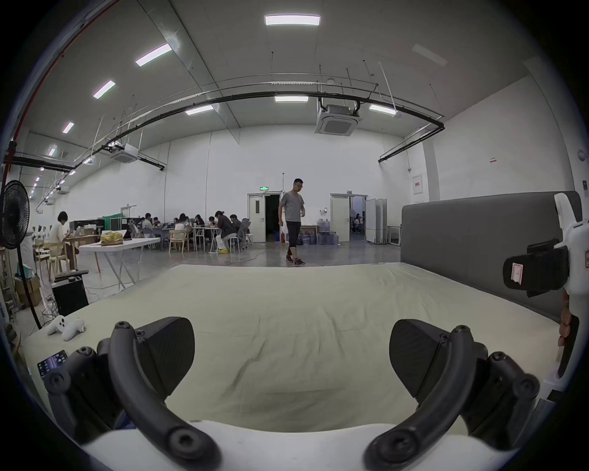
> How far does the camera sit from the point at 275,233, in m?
7.674 metres.
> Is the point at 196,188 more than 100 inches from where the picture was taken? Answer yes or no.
Yes.
